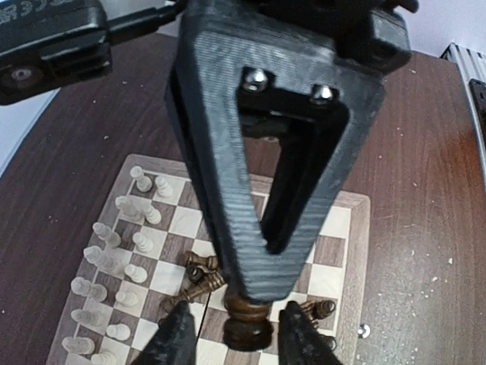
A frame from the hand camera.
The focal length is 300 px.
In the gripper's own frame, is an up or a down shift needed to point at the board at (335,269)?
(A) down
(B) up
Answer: A
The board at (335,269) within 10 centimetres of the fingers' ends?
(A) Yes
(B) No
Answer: B
